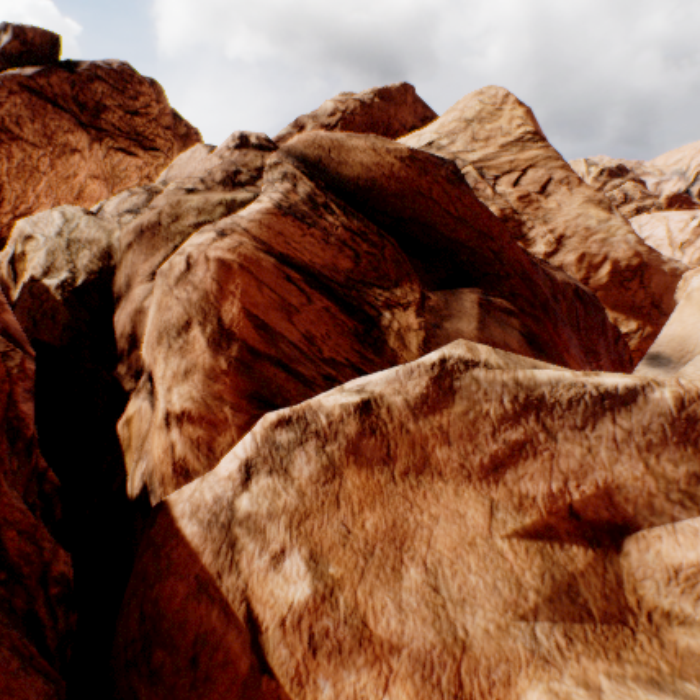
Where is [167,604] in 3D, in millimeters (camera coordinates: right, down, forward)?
(-1547, 2137, 4416)

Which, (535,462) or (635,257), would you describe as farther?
(635,257)

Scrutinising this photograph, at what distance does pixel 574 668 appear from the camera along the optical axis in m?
3.99

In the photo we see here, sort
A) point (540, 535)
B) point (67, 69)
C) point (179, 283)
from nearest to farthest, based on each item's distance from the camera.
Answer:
1. point (540, 535)
2. point (179, 283)
3. point (67, 69)

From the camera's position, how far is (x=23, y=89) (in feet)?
93.5

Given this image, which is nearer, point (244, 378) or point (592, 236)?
point (244, 378)

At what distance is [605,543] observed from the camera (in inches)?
176

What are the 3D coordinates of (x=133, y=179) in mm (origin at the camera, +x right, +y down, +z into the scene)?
(-13915, -10960, 32522)

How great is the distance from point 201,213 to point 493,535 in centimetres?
969

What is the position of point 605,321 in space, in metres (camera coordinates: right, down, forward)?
(7.62, -0.88, 16.02)

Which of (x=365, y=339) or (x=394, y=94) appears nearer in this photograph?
(x=365, y=339)

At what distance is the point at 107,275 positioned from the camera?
11.8m

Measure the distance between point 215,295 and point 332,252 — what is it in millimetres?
3111

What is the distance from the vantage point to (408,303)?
10.0 metres

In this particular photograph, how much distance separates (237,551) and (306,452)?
41.7 inches

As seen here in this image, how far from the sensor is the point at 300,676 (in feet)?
13.5

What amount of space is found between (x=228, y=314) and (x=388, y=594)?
15.4 ft

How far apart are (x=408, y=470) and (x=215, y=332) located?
12.9 ft

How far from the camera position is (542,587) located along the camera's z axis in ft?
14.3

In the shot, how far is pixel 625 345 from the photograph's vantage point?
1761 centimetres

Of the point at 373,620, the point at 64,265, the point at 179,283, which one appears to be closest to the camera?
the point at 373,620

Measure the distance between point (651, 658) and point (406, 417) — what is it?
2537 mm

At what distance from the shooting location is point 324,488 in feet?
15.9
